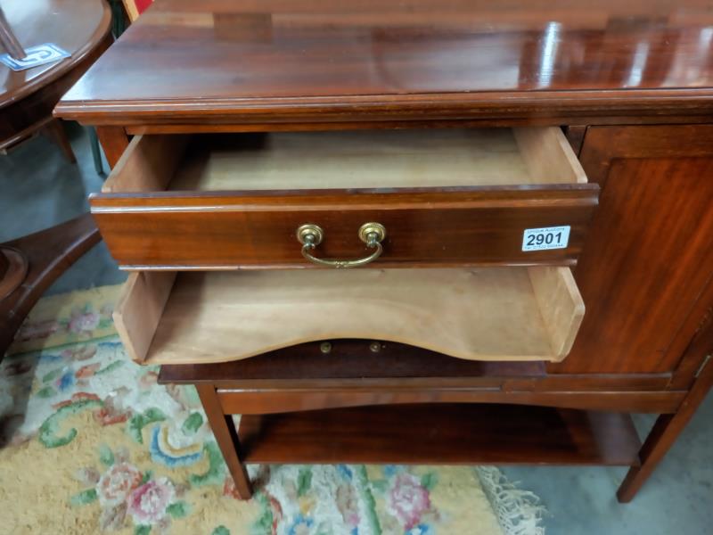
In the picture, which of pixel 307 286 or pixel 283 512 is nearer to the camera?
pixel 307 286

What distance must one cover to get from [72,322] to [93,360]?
0.14 meters

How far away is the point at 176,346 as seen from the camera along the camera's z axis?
0.56 m

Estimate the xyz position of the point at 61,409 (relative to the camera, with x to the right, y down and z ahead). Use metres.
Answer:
(-0.55, 0.27, 1.03)

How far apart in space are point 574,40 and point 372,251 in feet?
0.97

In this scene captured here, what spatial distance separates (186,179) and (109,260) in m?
0.86

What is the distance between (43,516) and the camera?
2.89ft

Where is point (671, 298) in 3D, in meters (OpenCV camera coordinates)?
(0.35, 0.03, 0.62)

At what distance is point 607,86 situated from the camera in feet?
1.53

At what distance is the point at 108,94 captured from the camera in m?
0.48

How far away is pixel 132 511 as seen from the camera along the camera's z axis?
88cm

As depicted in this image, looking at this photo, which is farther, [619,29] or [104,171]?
[104,171]

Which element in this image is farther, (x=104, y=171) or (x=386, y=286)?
(x=104, y=171)

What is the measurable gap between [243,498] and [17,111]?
660mm

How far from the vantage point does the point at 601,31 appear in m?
0.55

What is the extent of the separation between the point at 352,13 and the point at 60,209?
46.4 inches

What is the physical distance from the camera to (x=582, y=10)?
601mm

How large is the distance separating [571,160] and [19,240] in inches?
46.7

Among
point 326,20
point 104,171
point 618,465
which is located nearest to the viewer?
point 326,20

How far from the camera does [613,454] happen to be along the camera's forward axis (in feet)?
2.70

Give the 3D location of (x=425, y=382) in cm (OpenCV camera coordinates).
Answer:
(8, 13, 61)

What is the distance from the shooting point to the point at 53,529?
0.87 meters

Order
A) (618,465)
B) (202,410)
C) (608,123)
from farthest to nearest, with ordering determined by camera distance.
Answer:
(202,410) → (618,465) → (608,123)
